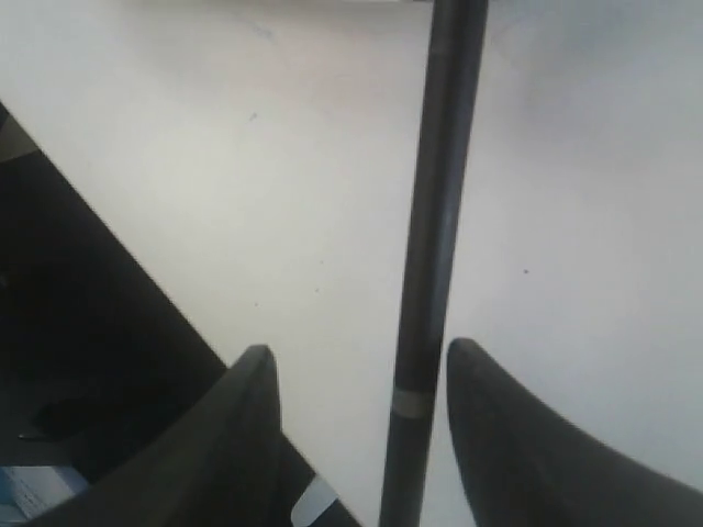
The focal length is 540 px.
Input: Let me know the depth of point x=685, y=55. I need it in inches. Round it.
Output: 5 in.
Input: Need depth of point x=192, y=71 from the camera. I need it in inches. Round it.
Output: 7 in.
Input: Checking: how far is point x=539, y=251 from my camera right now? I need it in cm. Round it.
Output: 14 cm.
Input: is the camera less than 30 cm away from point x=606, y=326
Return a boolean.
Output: True
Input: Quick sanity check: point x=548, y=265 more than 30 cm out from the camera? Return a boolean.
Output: False
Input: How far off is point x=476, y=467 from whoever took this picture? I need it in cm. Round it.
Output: 10 cm.
